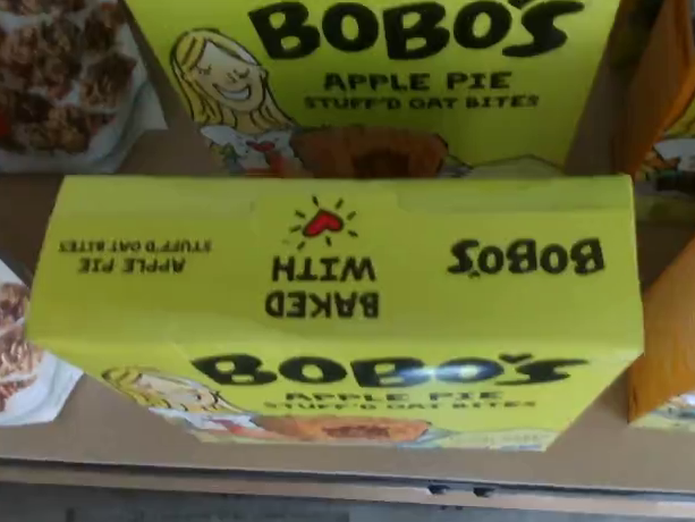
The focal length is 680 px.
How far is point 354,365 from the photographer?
0.596 ft

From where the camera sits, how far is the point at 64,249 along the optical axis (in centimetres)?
18.5

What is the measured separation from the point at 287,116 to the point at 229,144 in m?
0.04

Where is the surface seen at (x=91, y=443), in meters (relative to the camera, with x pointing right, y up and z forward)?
(-0.119, -0.085, 0.322)

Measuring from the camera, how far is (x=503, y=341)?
165 millimetres

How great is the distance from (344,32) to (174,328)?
11.5 cm

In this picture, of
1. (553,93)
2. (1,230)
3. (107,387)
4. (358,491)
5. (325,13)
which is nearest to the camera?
(325,13)

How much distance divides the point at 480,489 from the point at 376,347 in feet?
0.57

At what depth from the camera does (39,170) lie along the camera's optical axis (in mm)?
369

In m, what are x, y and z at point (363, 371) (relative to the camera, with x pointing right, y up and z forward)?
(0.004, -0.030, 0.186)

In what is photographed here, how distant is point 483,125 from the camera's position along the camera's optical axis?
10.49 inches

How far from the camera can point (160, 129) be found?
38.4 centimetres

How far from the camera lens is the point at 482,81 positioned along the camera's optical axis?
0.24m

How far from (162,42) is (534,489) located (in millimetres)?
247

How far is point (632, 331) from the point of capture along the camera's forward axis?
162 mm

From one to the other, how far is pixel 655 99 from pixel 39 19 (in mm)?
255

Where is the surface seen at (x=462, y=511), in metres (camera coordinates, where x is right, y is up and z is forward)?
(0.161, -0.351, 0.954)

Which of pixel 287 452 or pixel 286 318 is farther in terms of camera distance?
pixel 287 452

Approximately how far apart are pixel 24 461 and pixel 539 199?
283mm

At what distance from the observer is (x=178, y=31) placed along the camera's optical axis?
236 millimetres

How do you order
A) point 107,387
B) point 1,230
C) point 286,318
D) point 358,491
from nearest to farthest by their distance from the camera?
point 286,318 < point 107,387 < point 1,230 < point 358,491

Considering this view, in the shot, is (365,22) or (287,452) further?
(287,452)

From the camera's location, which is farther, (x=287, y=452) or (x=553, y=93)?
(x=287, y=452)
